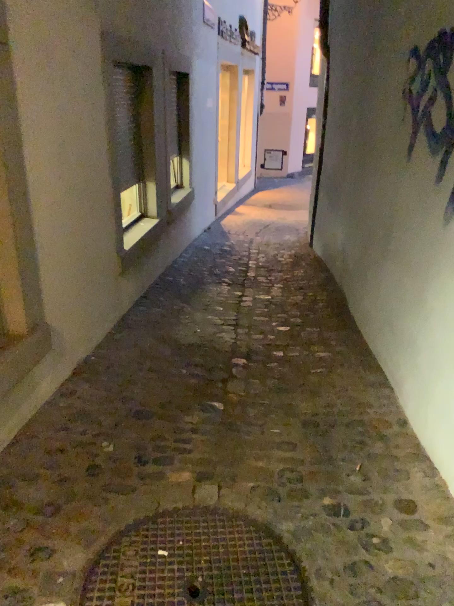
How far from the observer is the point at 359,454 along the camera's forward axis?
2.14m

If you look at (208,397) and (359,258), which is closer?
(208,397)

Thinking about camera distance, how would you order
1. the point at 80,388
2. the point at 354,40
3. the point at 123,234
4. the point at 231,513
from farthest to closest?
the point at 354,40 → the point at 123,234 → the point at 80,388 → the point at 231,513

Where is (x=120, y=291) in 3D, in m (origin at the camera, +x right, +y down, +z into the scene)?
(-0.73, -0.04, 3.46)

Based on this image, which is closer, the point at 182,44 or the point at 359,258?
the point at 359,258

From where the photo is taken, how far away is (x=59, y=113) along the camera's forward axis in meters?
2.34

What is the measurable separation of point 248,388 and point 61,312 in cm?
104

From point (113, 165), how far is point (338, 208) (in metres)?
2.20

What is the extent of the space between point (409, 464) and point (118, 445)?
1.22 metres

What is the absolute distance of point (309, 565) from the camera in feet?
5.31

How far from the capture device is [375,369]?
2859 mm

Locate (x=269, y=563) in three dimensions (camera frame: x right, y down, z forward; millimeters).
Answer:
(141, 867, 1625)

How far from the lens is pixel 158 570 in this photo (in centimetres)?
158

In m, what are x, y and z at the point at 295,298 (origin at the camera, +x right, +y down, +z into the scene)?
(0.56, 0.02, 4.02)

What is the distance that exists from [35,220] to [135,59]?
1760mm

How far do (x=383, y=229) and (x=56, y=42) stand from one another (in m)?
2.03

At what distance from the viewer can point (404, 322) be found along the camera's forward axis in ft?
8.25

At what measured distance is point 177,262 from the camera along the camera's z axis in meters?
4.92

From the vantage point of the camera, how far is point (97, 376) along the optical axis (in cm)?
268

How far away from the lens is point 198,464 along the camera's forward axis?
208 cm

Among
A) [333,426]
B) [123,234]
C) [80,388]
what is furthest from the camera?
[123,234]

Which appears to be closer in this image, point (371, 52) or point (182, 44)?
point (371, 52)

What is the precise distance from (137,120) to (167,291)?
52.7 inches
